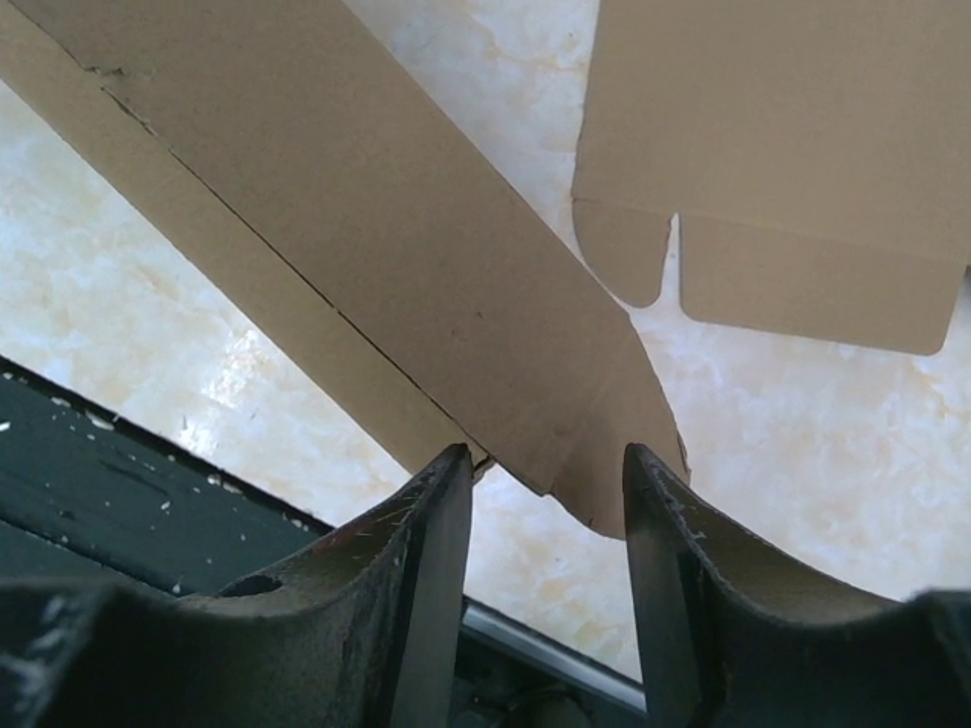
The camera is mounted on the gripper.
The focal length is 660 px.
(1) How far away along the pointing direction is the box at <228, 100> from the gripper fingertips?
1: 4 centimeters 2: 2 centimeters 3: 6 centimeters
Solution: 1
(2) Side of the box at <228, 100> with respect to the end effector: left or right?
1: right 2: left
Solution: 2
